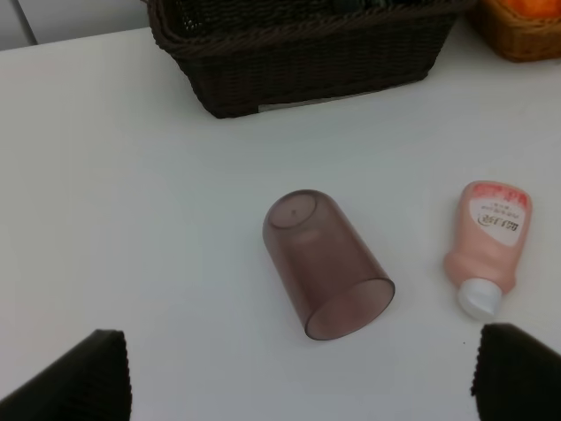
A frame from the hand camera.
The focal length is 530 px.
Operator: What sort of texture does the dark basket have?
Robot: It has a woven, wicker-like texture.
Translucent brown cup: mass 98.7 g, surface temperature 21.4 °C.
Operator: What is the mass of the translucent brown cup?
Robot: 98.7 g
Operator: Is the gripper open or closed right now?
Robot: The gripper is open, with its two dark fingers spread wide apart.
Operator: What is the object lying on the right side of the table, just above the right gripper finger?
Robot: A small pink bottle with a white cap
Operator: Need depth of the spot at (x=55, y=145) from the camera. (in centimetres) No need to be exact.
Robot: 49
